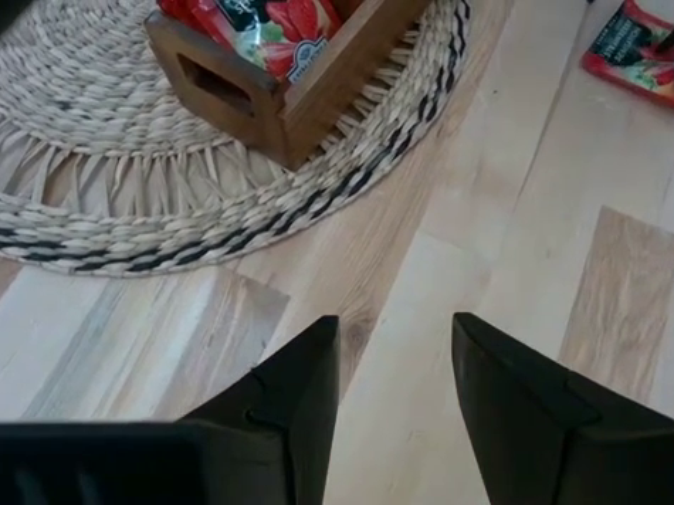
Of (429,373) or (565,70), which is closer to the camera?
(429,373)

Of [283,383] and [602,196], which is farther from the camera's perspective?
[602,196]

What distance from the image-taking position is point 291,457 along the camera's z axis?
62 mm

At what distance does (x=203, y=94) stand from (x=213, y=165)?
38mm

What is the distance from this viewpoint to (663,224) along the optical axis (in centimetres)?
24.0

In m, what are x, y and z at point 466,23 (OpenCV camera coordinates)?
(0.081, -0.143, 0.283)

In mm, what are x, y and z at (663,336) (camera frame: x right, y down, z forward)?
(163, 42, 220)

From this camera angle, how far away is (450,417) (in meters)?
0.210

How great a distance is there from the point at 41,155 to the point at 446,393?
24.6cm

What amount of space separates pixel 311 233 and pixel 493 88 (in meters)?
0.141

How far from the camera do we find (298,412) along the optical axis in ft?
0.211

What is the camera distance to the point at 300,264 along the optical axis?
0.773 feet

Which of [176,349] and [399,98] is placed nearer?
[176,349]

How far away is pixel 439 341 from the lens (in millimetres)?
222

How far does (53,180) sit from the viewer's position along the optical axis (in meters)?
0.250

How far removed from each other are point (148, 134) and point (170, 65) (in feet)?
0.166

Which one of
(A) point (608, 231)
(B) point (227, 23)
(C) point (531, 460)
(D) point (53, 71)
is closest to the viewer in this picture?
(C) point (531, 460)

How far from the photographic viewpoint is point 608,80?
0.271 metres

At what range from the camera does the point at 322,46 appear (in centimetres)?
23.6

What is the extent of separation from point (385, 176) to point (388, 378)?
0.351 feet

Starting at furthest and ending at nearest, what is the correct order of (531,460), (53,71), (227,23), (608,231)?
(53,71)
(608,231)
(227,23)
(531,460)

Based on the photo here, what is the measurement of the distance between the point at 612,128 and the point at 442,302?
149 mm

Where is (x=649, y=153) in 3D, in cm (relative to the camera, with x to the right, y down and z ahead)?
(17.9, -5.7, 25.4)
